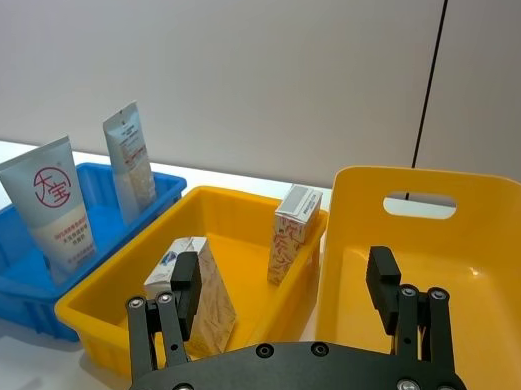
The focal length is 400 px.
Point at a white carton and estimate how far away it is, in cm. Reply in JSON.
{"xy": [297, 213], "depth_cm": 38.8}
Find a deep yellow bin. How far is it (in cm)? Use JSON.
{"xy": [512, 273], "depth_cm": 40.8}
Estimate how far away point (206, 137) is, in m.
0.68
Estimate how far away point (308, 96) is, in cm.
58.5
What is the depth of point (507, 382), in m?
0.34
